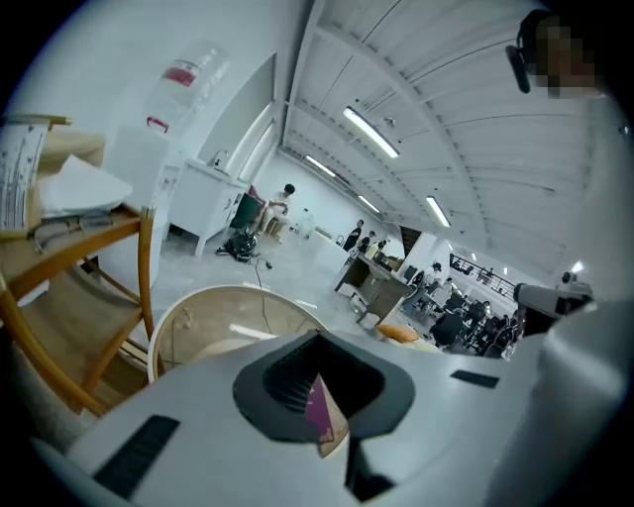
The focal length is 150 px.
The depth of the point at (256, 148) is 3.09 m.
Of the point at (316, 209) and the point at (334, 127), the one in front from the camera's view is the point at (334, 127).
The point at (310, 181) is more remote from the camera than the point at (427, 315) by 1.56 m.
The Euclidean distance from the point at (427, 315) to the point at (344, 177) measures 5.37 m.
